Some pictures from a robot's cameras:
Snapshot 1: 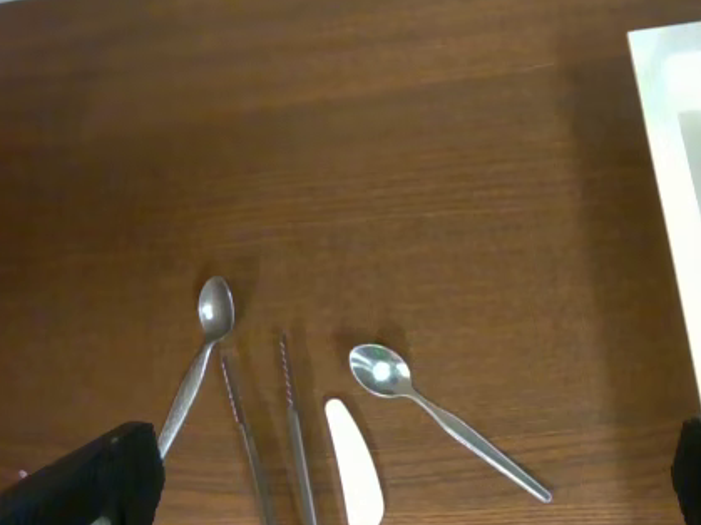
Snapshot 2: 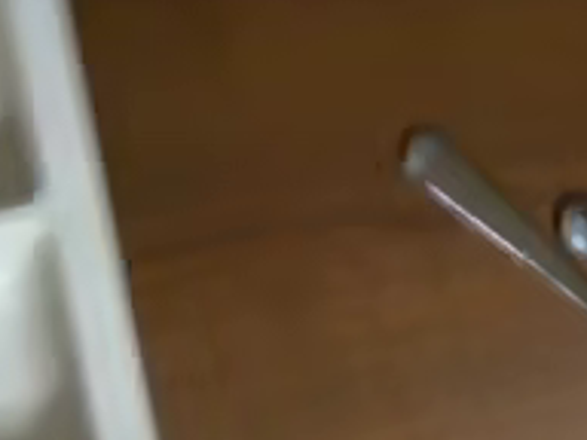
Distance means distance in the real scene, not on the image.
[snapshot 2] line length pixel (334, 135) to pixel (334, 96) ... 0.6 inches
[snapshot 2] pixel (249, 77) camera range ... 14.3 inches
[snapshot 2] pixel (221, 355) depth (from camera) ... 14.1 inches
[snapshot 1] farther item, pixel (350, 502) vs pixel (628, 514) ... pixel (350, 502)
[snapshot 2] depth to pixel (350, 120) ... 14.3 inches
